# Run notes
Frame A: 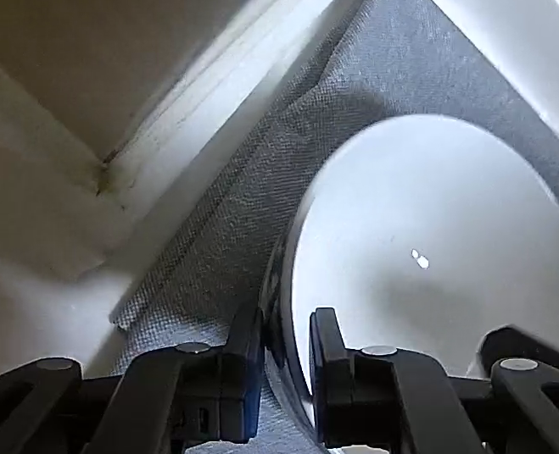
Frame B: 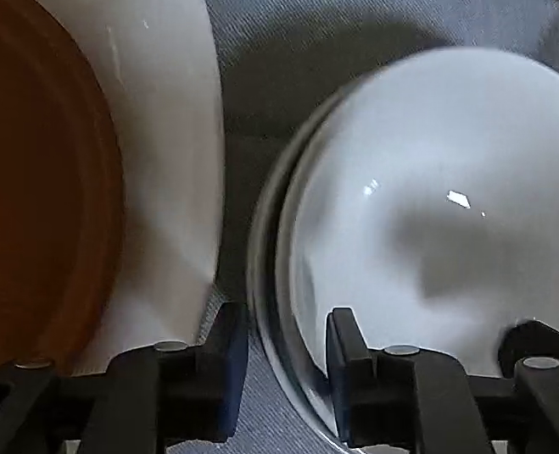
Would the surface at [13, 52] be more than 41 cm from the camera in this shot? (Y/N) N
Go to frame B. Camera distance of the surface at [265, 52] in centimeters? 20.8 cm
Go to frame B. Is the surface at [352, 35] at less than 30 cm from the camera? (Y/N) Y
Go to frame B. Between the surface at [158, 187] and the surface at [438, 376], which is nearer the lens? the surface at [438, 376]
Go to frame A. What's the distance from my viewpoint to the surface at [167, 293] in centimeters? 19.1 cm
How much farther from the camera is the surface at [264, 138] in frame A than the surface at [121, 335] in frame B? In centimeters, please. 4.6 cm
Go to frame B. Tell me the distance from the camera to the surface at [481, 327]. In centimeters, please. 18.5 cm
